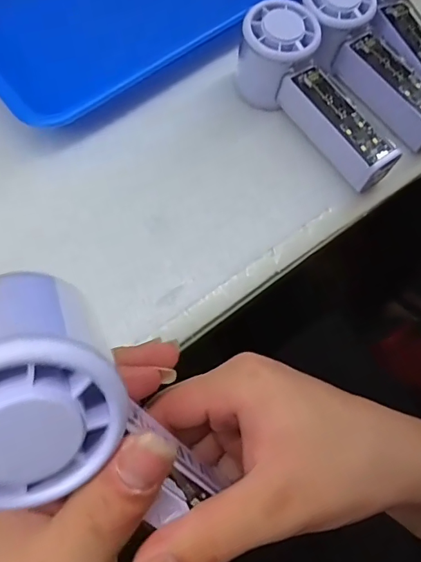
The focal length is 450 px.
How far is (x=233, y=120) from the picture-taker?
0.373 metres

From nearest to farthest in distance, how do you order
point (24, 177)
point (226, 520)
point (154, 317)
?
point (226, 520), point (154, 317), point (24, 177)

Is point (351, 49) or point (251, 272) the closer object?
point (251, 272)

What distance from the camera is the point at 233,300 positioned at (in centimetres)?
30.9

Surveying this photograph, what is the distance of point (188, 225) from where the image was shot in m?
0.331

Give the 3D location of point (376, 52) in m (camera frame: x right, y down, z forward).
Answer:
(0.129, -0.177, 0.348)

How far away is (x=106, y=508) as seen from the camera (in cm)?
14.3

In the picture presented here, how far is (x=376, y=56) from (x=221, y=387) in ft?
0.962

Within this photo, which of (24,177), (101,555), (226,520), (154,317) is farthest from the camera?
(24,177)

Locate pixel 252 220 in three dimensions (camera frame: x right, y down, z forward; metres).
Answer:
(0.031, -0.044, 0.332)

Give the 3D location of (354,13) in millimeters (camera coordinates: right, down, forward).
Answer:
(111, -205, 343)

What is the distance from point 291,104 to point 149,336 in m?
0.208

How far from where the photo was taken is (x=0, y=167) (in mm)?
337

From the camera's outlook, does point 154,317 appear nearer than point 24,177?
Yes

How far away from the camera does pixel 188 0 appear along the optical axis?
0.454 metres

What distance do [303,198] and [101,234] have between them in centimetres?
15.0

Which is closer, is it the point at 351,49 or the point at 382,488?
the point at 382,488

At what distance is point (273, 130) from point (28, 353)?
298 millimetres

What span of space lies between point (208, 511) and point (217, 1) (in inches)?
17.93

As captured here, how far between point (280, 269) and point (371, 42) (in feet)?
0.637

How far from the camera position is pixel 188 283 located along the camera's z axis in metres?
0.309

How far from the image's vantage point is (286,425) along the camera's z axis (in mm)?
191

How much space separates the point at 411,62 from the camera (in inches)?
13.87
